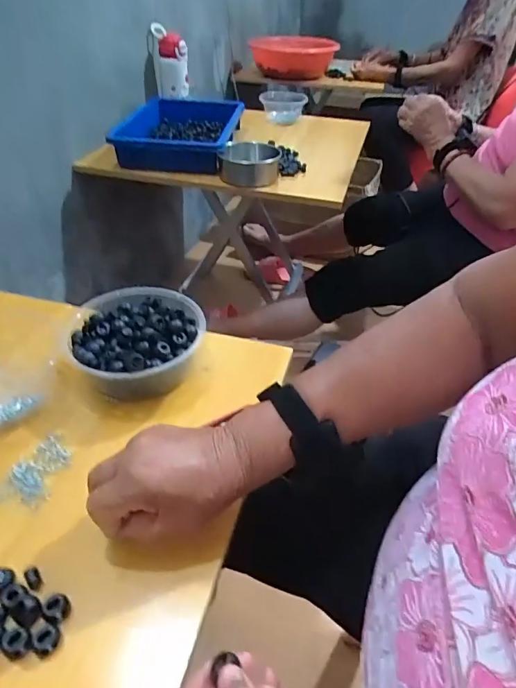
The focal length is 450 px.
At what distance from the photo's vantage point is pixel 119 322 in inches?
18.66

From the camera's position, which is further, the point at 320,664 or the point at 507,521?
the point at 320,664

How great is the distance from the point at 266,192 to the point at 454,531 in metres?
0.799

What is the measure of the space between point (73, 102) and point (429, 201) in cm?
96.3

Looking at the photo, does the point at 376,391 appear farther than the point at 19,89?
No

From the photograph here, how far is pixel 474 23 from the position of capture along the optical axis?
1.600 metres

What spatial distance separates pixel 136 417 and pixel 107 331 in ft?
0.323

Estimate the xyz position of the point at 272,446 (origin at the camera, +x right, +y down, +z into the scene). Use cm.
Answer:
(1.1, 7.5, 32.9)

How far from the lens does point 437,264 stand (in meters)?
1.089

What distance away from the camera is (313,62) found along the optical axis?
1638 mm

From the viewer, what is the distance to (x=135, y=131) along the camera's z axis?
1.092 meters

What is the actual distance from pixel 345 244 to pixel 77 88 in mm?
876

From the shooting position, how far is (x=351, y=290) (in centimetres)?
109.6

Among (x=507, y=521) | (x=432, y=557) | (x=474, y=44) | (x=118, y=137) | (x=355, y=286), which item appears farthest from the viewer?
(x=474, y=44)

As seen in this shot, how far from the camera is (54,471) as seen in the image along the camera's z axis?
399 mm

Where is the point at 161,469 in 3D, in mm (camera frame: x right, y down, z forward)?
(-67, 88, 316)

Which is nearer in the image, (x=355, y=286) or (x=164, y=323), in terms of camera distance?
(x=164, y=323)

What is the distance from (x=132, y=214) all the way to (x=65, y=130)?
0.921 ft

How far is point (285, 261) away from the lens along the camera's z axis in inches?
60.10

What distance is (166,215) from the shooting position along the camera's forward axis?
1.521 meters

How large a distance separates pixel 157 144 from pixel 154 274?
66.3 cm

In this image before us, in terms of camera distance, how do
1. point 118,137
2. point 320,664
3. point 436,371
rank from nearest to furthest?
point 436,371, point 320,664, point 118,137

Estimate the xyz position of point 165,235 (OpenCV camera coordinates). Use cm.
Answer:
(-31.5, -36.9, 153.6)
